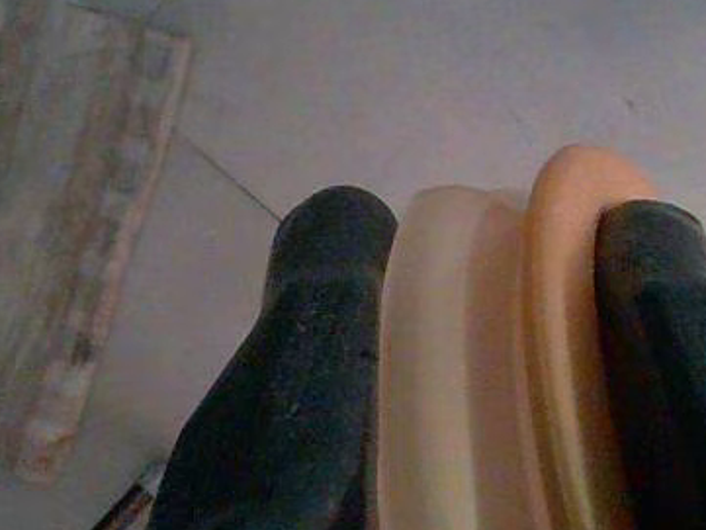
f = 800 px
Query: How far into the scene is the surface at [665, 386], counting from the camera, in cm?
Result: Maybe 6cm.
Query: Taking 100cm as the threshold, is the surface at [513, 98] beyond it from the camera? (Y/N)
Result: N
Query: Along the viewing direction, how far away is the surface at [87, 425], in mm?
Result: It's 760mm away.
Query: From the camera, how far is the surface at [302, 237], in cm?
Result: 9cm, roughly.
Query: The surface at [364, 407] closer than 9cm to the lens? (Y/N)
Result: Y
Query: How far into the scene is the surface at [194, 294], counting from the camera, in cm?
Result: It's about 72cm away.
